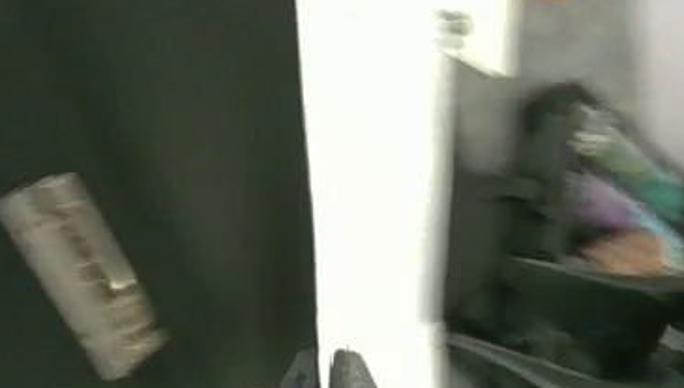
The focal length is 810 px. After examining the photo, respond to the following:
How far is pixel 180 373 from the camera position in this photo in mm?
419

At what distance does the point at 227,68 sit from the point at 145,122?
66 millimetres

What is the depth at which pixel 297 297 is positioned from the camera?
19.06 inches

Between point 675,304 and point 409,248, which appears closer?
point 675,304

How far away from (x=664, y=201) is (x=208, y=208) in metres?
0.458

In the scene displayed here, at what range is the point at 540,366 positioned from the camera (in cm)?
37.1

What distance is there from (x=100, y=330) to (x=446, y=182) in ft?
0.979

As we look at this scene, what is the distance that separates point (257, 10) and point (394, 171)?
5.67 inches

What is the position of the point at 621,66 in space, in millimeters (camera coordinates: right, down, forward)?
(283, -128, 836)

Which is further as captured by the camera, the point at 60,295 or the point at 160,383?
the point at 160,383

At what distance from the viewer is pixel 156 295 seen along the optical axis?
0.415m

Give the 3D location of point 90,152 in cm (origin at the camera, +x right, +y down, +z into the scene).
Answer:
(-12.3, -2.0, 40.0)

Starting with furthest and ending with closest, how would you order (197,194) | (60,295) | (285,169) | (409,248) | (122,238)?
(409,248)
(285,169)
(197,194)
(122,238)
(60,295)

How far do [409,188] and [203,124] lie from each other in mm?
173

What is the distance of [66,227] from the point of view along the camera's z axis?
0.384 meters

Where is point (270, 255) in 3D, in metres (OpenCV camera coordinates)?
(-0.042, 0.037, 0.473)

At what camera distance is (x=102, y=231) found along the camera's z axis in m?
0.398

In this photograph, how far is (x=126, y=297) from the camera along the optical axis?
0.402 meters

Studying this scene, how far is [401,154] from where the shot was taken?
1.852 ft

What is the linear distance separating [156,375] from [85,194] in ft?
0.324

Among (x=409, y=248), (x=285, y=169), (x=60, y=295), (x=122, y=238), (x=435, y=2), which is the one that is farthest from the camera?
(x=435, y=2)

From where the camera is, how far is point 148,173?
1.383 ft
